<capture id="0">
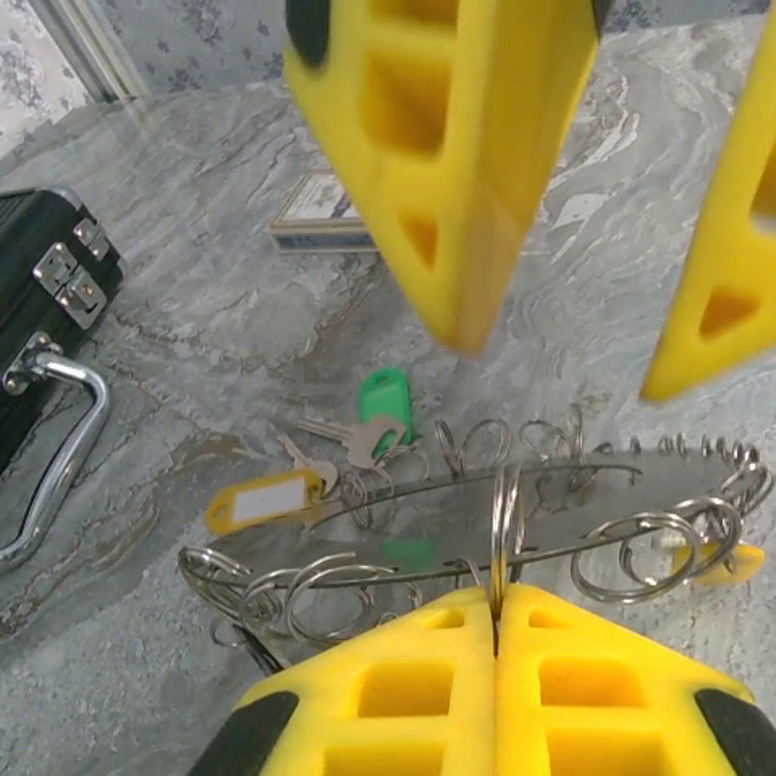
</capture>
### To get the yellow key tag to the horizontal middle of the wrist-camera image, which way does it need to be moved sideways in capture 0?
right

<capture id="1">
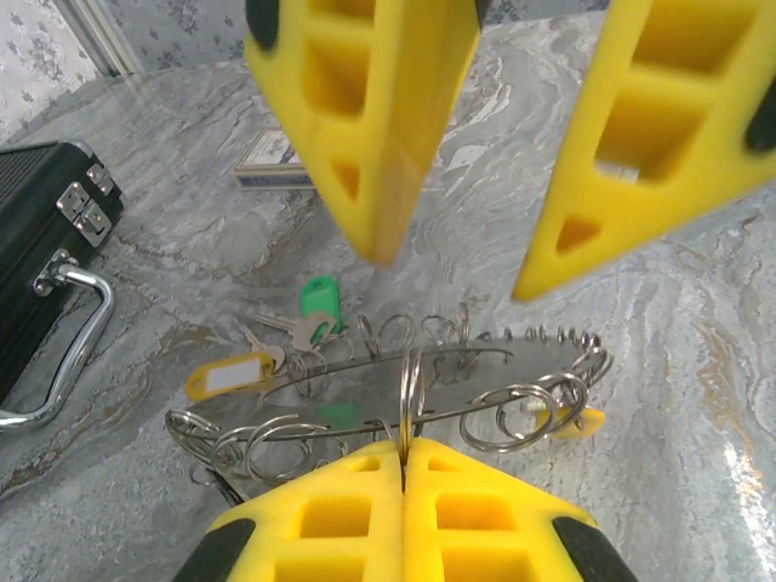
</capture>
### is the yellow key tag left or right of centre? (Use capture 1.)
left

